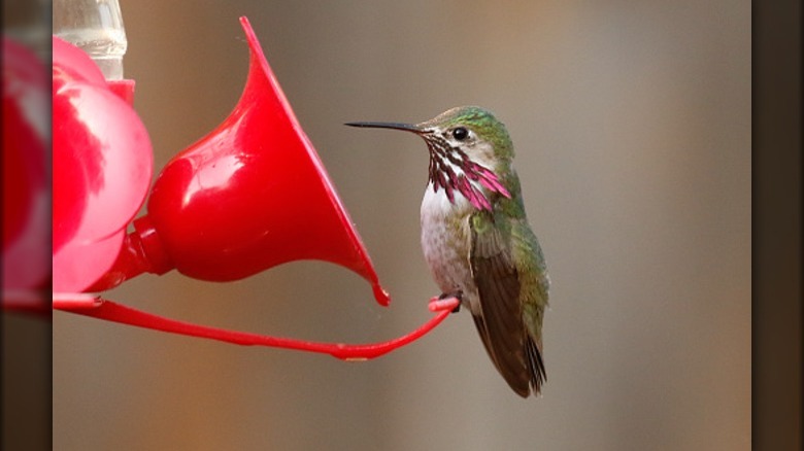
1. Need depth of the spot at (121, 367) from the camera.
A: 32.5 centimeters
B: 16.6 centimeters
A: 32.5 centimeters
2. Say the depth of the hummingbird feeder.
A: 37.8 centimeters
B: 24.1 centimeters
B: 24.1 centimeters
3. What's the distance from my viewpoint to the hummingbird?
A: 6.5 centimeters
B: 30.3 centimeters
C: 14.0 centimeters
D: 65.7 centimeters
B: 30.3 centimeters
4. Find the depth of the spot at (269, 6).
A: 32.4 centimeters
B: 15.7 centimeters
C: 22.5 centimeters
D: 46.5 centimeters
A: 32.4 centimeters
